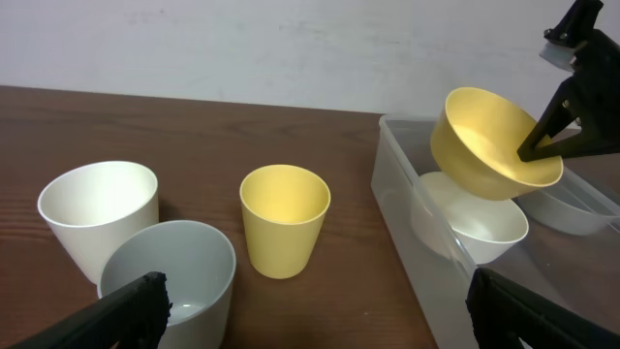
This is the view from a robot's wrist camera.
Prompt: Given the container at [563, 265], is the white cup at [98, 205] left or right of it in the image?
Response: left

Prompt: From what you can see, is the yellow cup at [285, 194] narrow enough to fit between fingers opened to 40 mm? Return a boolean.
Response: false

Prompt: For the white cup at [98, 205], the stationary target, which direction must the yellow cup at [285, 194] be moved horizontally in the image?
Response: left

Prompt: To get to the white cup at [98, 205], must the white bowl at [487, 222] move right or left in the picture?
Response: left

